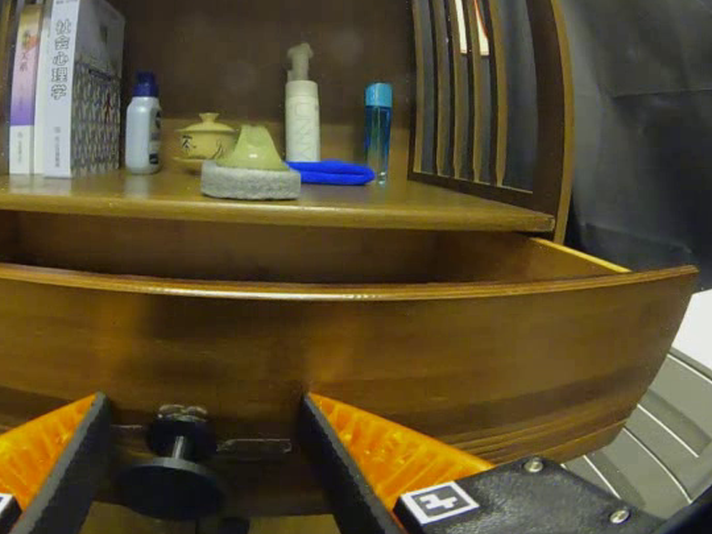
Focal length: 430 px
the drawer at (222, 346) camera range	13.5 cm
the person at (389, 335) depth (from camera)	Person not found
